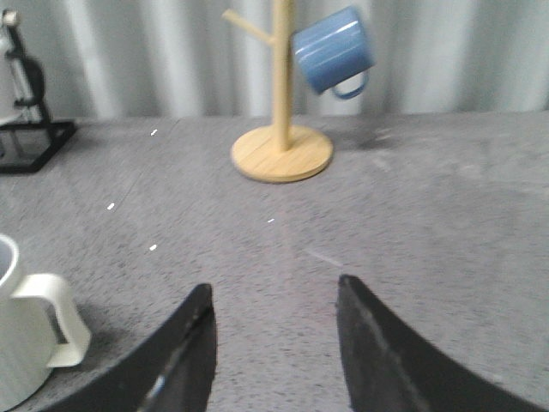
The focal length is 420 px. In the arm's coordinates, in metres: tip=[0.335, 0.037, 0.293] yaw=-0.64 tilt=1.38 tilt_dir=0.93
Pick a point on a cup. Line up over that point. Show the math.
Cup: at (31, 351)
Spot straight below the gripper: below the picture
Error right in the picture: about -0.169 m
Error up in the picture: about 0.102 m
Picture right, in the arm's axes = (cos(yaw), sin(yaw)) = (cos(-0.64), sin(-0.64)) = (0.802, -0.597)
Picture up, in the arm's axes = (-sin(yaw), cos(yaw)) = (0.597, 0.802)
Move = error right * picture right + error up * picture up = -0.169 * (0.802, -0.597) + 0.102 * (0.597, 0.802) = (-0.075, 0.183) m
Target = tip + move = (0.335, 0.037) + (-0.075, 0.183) = (0.260, 0.220) m
Length of the move = sqrt((-0.075)^2 + 0.183^2) = 0.198 m
Lined up already (within 0.02 m)? 0.198 >= 0.02, so no
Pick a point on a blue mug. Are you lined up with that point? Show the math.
Blue mug: at (332, 49)
Spot straight below the gripper: below the picture
Error right in the picture: about 0.057 m
Error up in the picture: about 0.352 m
Picture right, in the arm's axes = (cos(yaw), sin(yaw)) = (cos(-0.64), sin(-0.64)) = (0.802, -0.597)
Picture up, in the arm's axes = (-sin(yaw), cos(yaw)) = (0.597, 0.802)
Move = error right * picture right + error up * picture up = 0.057 * (0.802, -0.597) + 0.352 * (0.597, 0.802) = (0.256, 0.248) m
Target = tip + move = (0.335, 0.037) + (0.256, 0.248) = (0.591, 0.285) m
Length of the move = sqrt(0.256^2 + 0.248^2) = 0.356 m
Lined up (within 0.02 m)? 0.356 >= 0.02, so no
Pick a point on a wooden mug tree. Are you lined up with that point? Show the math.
Wooden mug tree: at (280, 152)
Spot straight below the gripper: below the picture
Error right in the picture: about 0.000 m
Error up in the picture: about 0.395 m
Picture right, in the arm's axes = (cos(yaw), sin(yaw)) = (cos(-0.64), sin(-0.64)) = (0.802, -0.597)
Picture up, in the arm's axes = (-sin(yaw), cos(yaw)) = (0.597, 0.802)
Move = error right * picture right + error up * picture up = 0.000 * (0.802, -0.597) + 0.395 * (0.597, 0.802) = (0.236, 0.317) m
Target = tip + move = (0.335, 0.037) + (0.236, 0.317) = (0.571, 0.354) m
Length of the move = sqrt(0.236^2 + 0.317^2) = 0.395 m
Lined up (within 0.02 m)? 0.395 >= 0.02, so no
